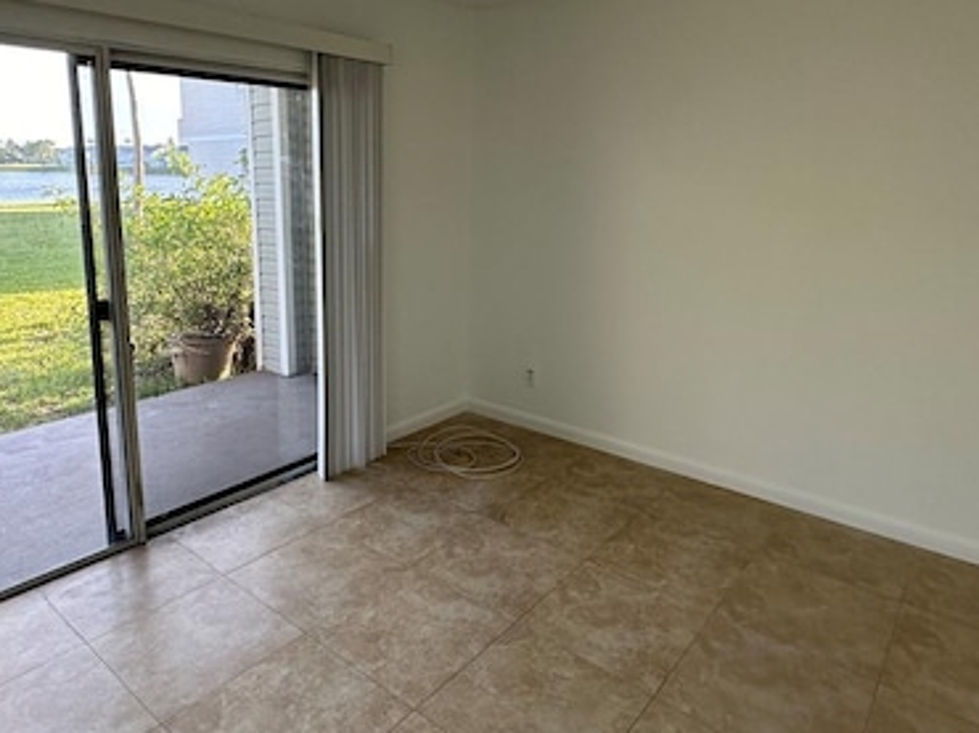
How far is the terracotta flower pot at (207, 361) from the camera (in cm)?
317.2
